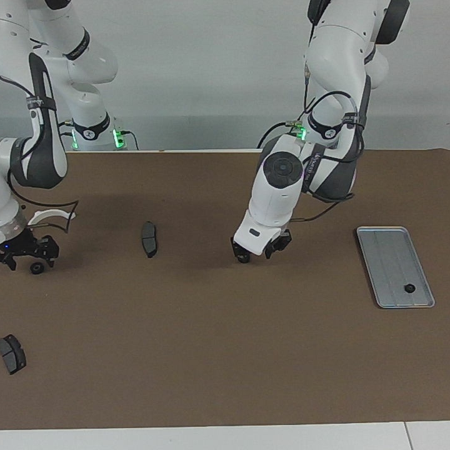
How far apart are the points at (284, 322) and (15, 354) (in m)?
0.616
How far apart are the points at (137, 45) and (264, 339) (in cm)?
131.1
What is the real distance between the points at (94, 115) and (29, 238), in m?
0.554
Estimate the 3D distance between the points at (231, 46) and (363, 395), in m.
1.398
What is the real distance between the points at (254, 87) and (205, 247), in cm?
104.3
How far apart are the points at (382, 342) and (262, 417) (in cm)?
33.0
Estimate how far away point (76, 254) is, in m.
1.010
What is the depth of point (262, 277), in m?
0.982
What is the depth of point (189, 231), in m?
1.064
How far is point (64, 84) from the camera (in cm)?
113.2
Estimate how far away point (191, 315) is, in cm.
91.8
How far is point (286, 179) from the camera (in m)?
0.653
